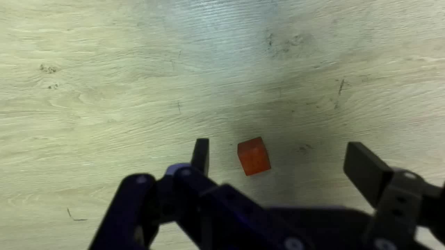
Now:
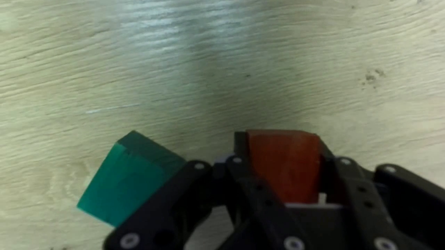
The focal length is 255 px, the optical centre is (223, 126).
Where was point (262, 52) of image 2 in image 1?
[239, 133]
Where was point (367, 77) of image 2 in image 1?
[300, 148]
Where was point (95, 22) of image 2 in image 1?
[155, 118]
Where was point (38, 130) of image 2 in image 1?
[129, 165]
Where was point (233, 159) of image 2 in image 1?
on the gripper
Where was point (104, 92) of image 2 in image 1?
[159, 150]
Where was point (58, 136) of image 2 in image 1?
[138, 168]
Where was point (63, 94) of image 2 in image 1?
[140, 150]
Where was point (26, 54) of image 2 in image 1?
[124, 132]
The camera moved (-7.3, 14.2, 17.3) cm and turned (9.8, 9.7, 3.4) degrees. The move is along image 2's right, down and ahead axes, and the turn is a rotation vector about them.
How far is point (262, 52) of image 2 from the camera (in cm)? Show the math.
In image 1: (239, 133)
Lens distortion: small
Corrected for the turn = (239, 133) rotated by (-9.8, -9.7, -3.4) degrees = (197, 178)
Parallax in y = 178 - 52 = 126 px
Pixels from centre = 178 - 126 = 52 px
Depth = (focal length * move down - pixels from centre * move ahead) / parallax = (255 * 14.2 - 52 * 17.3) / 126 = (3621 - 899.6) / 126 = 2721.4 / 126 = 21.6 cm
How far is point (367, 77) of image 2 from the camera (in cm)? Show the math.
In image 1: (300, 148)
Lens distortion: small
Corrected for the turn = (300, 148) rotated by (-9.8, -9.7, -3.4) degrees = (259, 188)
Parallax in y = 188 - 77 = 111 px
Pixels from centre = 188 - 126 = 62 px
Depth = (focal length * move down - pixels from centre * move ahead) / parallax = (255 * 14.2 - 62 * 17.3) / 111 = (3621 - 1072.6) / 111 = 2548.4 / 111 = 23.0 cm
